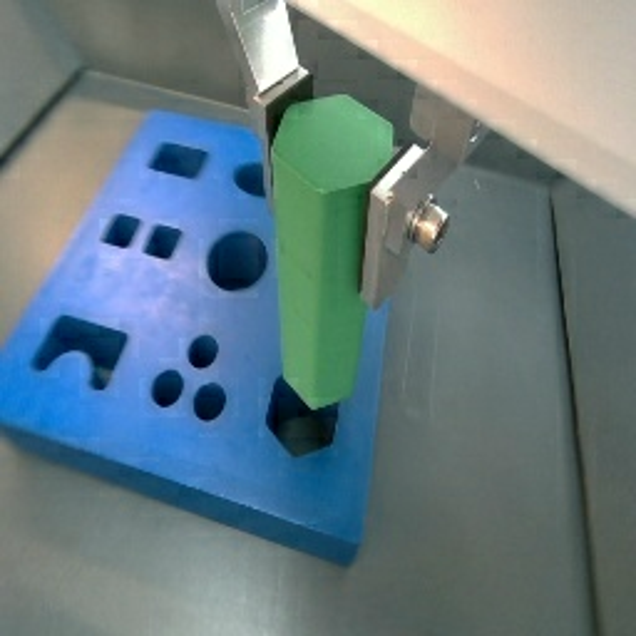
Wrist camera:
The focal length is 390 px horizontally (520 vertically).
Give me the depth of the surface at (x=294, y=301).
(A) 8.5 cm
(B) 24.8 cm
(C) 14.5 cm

C

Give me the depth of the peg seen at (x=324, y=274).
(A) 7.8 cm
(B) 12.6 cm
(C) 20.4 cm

B

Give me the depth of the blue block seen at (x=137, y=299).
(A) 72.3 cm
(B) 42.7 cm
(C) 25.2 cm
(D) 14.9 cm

C

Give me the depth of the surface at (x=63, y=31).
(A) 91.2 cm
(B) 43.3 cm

B

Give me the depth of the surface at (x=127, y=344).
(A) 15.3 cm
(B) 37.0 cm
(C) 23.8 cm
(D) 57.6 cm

C

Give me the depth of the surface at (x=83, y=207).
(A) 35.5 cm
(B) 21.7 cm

A

